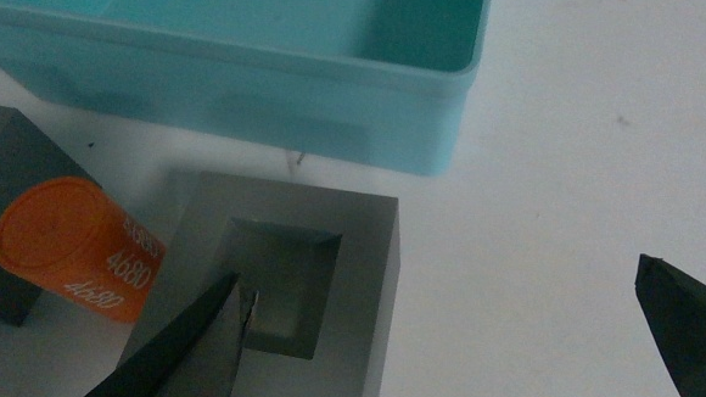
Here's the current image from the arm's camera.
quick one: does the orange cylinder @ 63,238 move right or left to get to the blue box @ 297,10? right
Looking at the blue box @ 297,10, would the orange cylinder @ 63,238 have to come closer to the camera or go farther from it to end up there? farther
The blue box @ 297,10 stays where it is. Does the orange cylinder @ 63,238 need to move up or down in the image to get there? up
